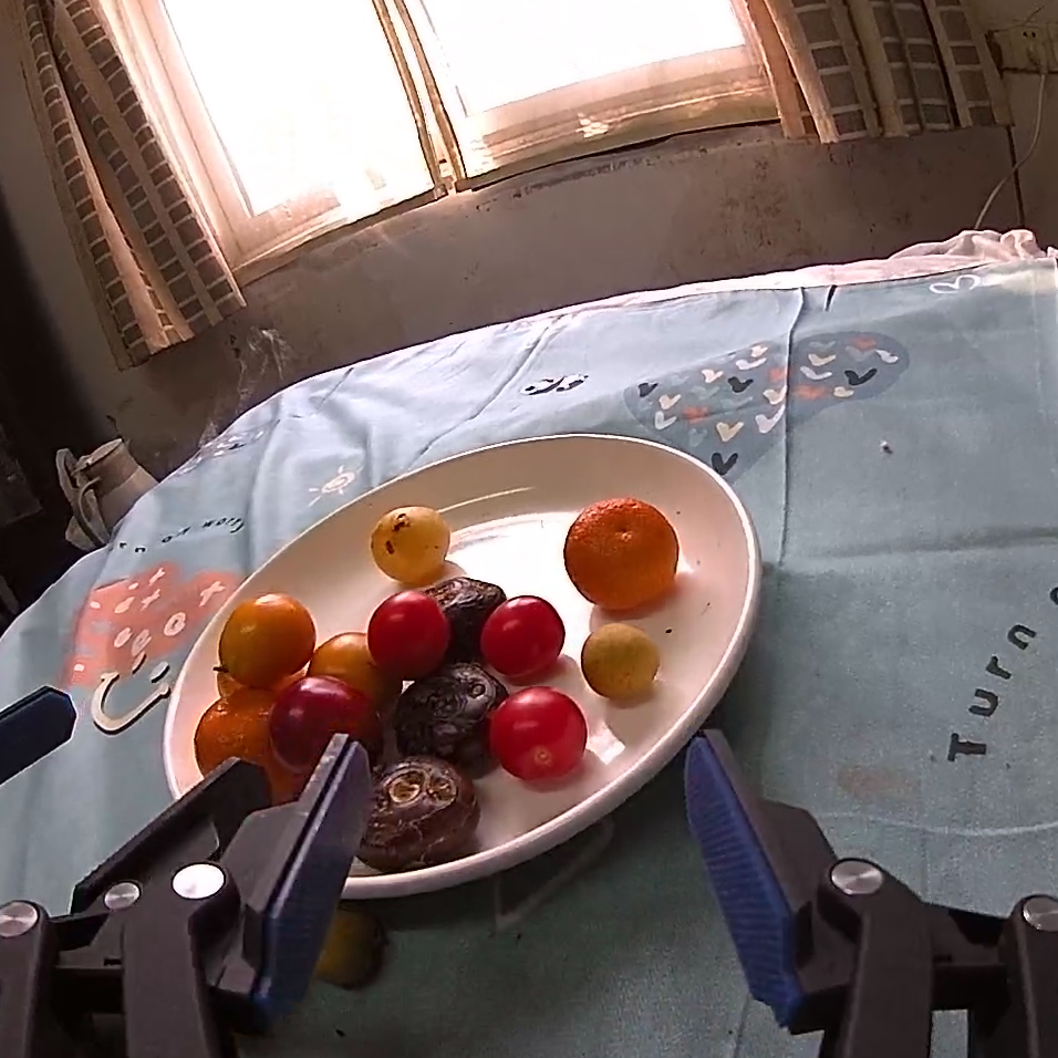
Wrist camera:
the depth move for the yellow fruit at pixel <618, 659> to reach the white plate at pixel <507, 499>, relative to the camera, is farther
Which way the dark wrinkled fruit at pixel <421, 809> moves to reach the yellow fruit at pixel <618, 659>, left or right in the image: right.
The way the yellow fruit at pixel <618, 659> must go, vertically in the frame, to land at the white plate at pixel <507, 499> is up.
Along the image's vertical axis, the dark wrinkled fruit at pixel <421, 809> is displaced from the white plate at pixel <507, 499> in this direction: down.
